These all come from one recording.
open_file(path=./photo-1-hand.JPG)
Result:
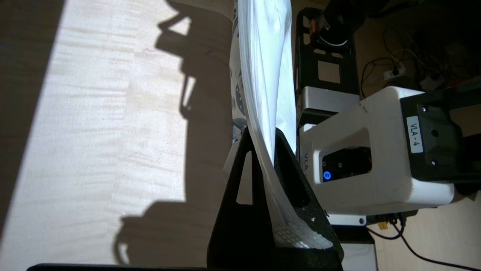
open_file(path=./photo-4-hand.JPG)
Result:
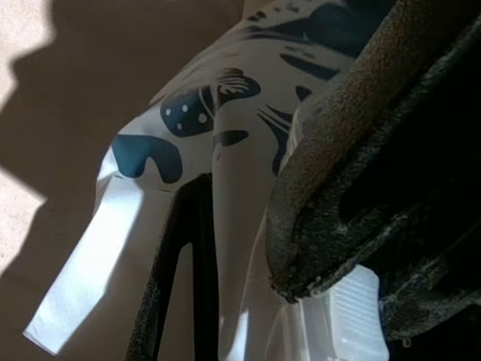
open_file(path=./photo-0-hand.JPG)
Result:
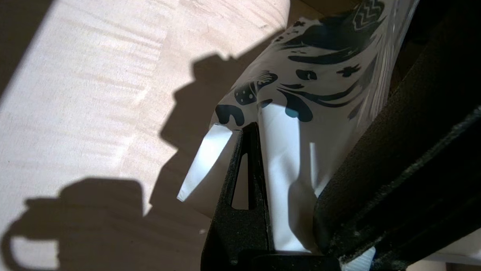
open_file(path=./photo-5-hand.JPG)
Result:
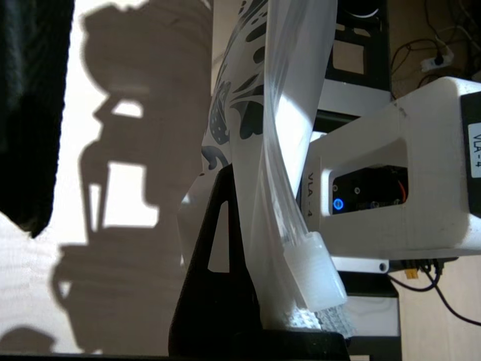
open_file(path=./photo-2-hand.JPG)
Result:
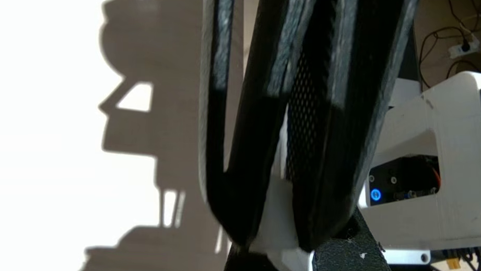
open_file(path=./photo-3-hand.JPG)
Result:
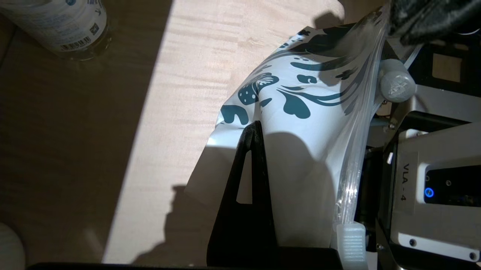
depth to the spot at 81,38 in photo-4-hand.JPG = 241 millimetres
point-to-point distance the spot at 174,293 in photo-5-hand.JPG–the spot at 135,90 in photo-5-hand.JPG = 169 millimetres
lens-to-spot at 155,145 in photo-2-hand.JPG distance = 279 millimetres
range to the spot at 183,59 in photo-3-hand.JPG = 267 millimetres
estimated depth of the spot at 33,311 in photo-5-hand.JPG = 211 millimetres
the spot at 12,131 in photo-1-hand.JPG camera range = 236 millimetres
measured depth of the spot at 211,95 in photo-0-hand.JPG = 235 millimetres
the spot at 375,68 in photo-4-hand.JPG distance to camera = 68 millimetres
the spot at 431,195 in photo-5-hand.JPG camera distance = 279 millimetres
